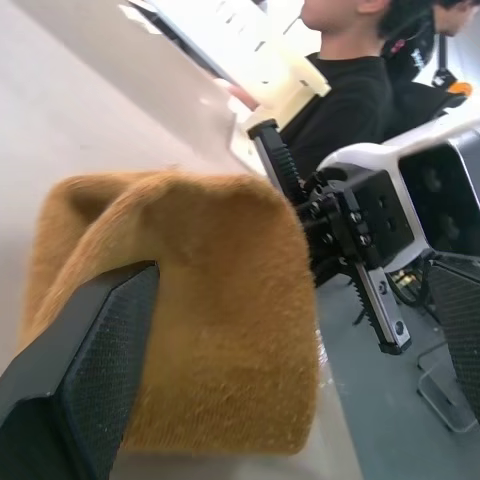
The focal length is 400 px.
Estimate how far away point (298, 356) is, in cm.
11.3
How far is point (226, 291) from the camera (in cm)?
11.6
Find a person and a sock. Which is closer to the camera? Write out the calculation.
Person: pixel (356, 90), depth ≈ 86.1 cm
Sock: pixel (206, 340), depth ≈ 11.2 cm
Depths: 11.2 < 86.1
Closer to the camera: sock
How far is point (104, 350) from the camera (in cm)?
6.8
